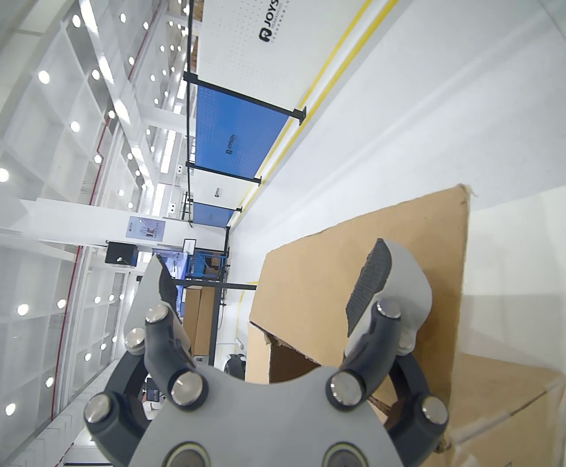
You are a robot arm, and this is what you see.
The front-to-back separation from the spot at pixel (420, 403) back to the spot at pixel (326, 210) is 1.52 metres.
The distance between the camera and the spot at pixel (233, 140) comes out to 2.58 metres.
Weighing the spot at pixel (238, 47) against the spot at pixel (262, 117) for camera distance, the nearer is the spot at pixel (238, 47).
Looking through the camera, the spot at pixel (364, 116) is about 1.32 metres away.
